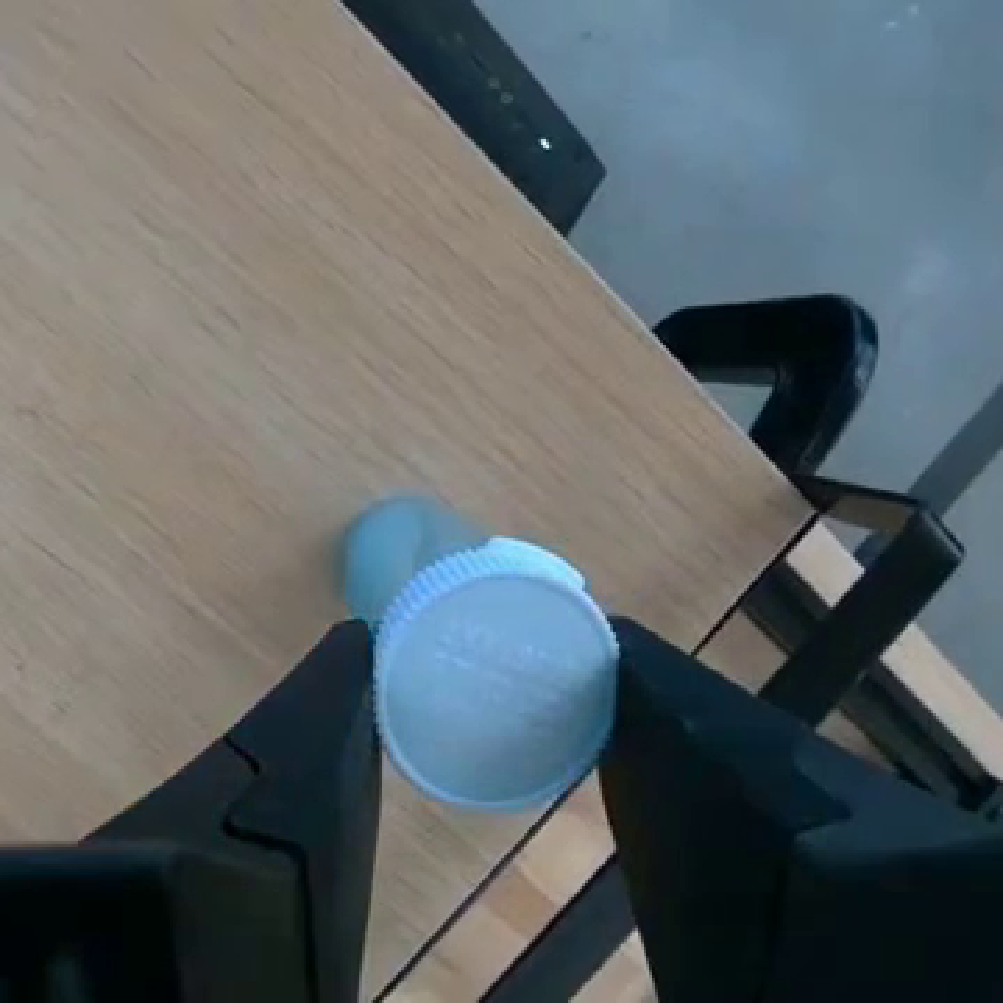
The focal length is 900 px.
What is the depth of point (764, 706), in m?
0.078
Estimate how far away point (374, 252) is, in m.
0.143
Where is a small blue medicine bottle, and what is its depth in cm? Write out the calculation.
Location: (480, 683)
Opposite edges: (373, 676), (605, 616)
Size in the image = sqrt((605 - 373)^2 + (676 - 616)^2) = 240 px
Real size ≈ 2.4 cm
Depth = focal length * real size / size in the image = 900 * 2.4 / 240 = 9.0 cm
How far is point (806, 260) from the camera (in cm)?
119.8
